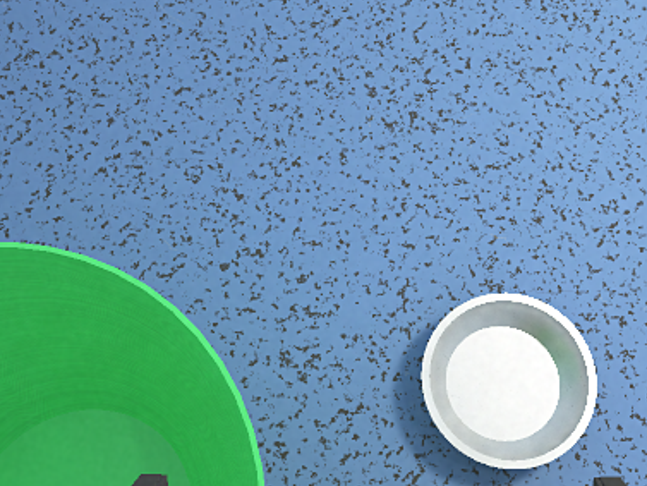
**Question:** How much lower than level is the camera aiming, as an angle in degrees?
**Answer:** 69

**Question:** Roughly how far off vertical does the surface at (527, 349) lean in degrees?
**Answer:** 90

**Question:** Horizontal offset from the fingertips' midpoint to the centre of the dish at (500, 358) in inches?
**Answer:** 3

